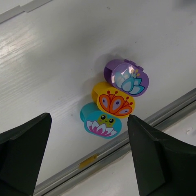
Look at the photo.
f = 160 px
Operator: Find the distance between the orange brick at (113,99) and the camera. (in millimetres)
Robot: ~228 mm
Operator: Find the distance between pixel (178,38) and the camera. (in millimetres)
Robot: ~260 mm
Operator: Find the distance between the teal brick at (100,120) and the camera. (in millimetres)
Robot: ~234 mm
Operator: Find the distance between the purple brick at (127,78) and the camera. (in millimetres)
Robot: ~222 mm
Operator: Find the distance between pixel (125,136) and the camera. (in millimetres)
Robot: ~300 mm
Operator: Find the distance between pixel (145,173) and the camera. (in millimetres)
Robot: ~96 mm
